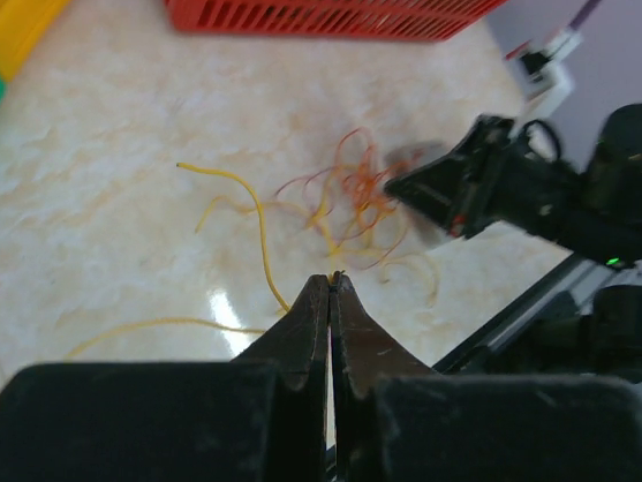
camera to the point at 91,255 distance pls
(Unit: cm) 32.0 centimeters.
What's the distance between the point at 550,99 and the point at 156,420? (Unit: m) 0.366 meters.
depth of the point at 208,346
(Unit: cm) 34.4 centimeters.
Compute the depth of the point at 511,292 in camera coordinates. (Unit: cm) 54.0 centimeters.
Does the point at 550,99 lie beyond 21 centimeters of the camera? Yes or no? Yes.
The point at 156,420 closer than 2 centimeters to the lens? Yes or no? No.
